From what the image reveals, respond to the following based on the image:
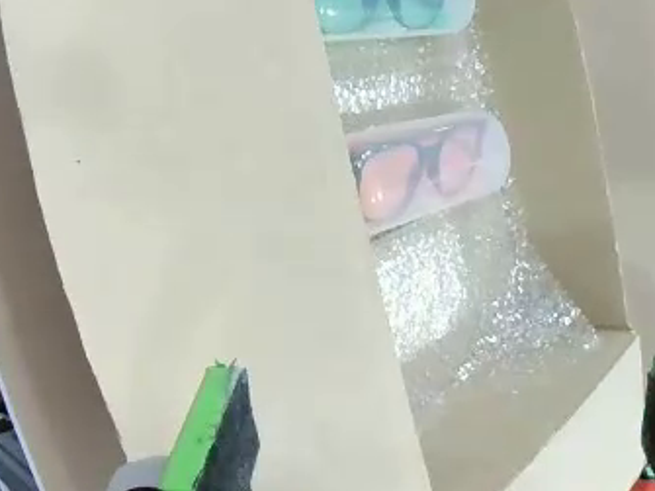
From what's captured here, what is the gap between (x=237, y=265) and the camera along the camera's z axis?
27.9 cm

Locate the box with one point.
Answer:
(147, 153)

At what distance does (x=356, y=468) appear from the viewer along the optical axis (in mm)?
310

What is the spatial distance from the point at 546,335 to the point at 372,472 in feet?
0.769

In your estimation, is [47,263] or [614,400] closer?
[47,263]

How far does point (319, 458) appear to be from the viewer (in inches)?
11.73

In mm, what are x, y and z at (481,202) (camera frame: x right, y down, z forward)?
(116, -32, 524)

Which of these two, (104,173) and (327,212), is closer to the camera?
(104,173)

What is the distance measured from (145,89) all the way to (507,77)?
0.326 meters

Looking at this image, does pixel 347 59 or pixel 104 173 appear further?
pixel 347 59

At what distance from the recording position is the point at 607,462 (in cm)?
46.2

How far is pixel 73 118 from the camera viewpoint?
0.808ft

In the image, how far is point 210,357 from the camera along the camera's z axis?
10.76 inches

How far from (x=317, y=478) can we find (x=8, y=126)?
8.14 inches

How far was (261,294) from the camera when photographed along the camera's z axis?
28.5cm

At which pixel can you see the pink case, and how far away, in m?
(427, 165), 0.490 m

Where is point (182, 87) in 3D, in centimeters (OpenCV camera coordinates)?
(-5.7, -6.0, 26.5)

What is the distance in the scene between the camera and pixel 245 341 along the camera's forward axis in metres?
0.281

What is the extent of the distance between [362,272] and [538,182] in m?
0.256
